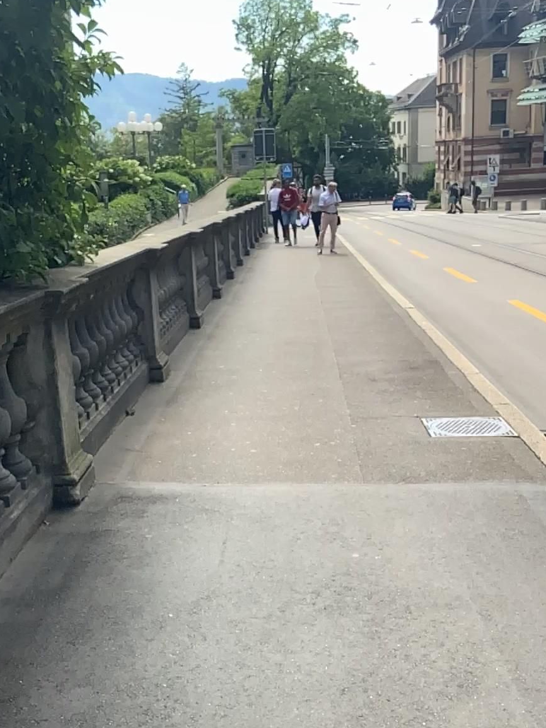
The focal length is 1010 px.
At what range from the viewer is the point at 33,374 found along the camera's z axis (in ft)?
14.6

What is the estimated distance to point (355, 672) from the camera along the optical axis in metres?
3.09

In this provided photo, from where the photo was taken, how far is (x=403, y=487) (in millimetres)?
4906

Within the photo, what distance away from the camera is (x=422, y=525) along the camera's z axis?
4.40 m

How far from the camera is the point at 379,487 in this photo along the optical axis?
490cm

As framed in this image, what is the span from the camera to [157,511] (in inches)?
180

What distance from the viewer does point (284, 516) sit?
178 inches

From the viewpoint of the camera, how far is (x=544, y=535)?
14.0ft
